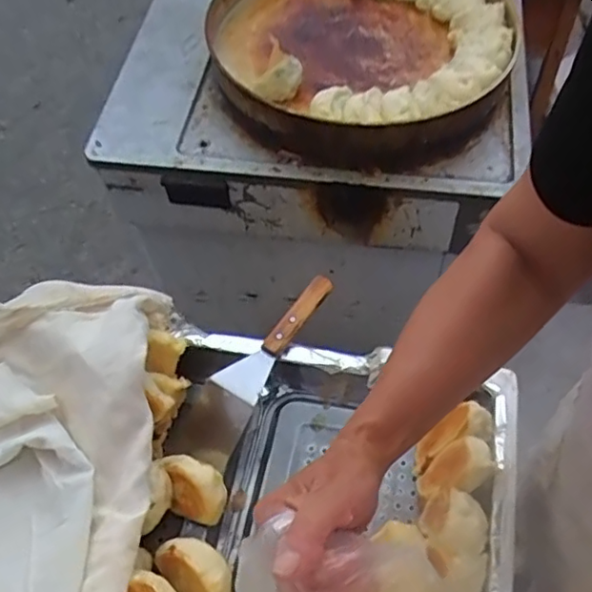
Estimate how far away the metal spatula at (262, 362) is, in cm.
73.0
